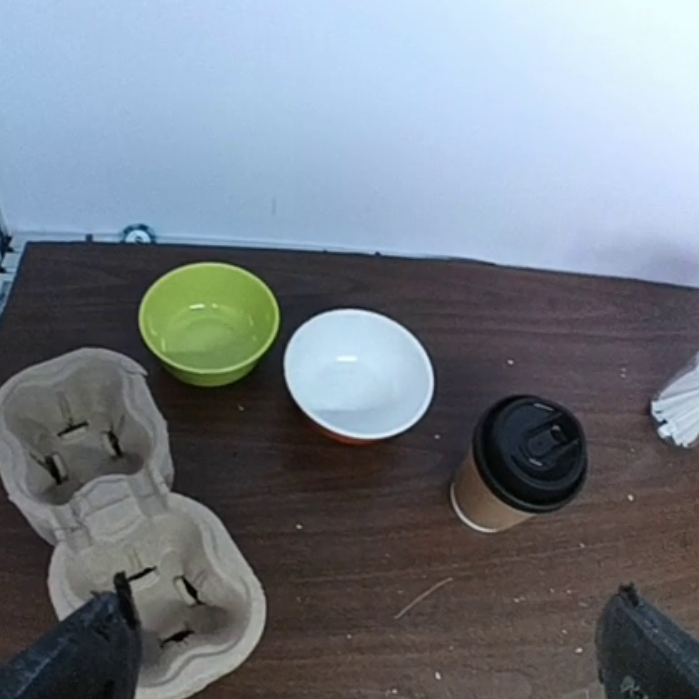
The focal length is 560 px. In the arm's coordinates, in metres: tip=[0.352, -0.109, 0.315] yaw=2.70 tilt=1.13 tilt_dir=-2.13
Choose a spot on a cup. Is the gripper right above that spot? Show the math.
Cup: pixel (522, 469)
Going straight down, the gripper lands at: (271, 696)
Offset right in the image ~ 0.148 m
Offset up in the image ~ 0.139 m
Image right, in the arm's axes = (cos(yaw), sin(yaw)) = (cos(2.70), sin(2.70)) = (-0.904, 0.427)
Image up, in the arm's axes = (-sin(yaw), cos(yaw)) = (-0.427, -0.904)
Move = offset right * image right + offset up * image up = 0.148 * (-0.904, 0.427) + 0.139 * (-0.427, -0.904) = (-0.193, -0.062) m
Target = tip + move = (0.352, -0.109) + (-0.193, -0.062) = (0.159, -0.171) m
Length of the move = sqrt((-0.193)**2 + (-0.062)**2) = 0.203 m
Lined up (within 0.02 m)? 0.203 >= 0.02, so no
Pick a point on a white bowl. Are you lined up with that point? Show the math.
White bowl: pixel (359, 377)
Going straight down, the gripper lands at: (271, 696)
Offset right in the image ~ 0.053 m
Offset up in the image ~ 0.254 m
Image right, in the arm's axes = (cos(yaw), sin(yaw)) = (cos(2.70), sin(2.70)) = (-0.904, 0.427)
Image up, in the arm's axes = (-sin(yaw), cos(yaw)) = (-0.427, -0.904)
Move = offset right * image right + offset up * image up = 0.053 * (-0.904, 0.427) + 0.254 * (-0.427, -0.904) = (-0.156, -0.207) m
Target = tip + move = (0.352, -0.109) + (-0.156, -0.207) = (0.196, -0.316) m
Length of the move = sqrt((-0.156)**2 + (-0.207)**2) = 0.259 m
Lined up (within 0.02 m)? 0.259 >= 0.02, so no
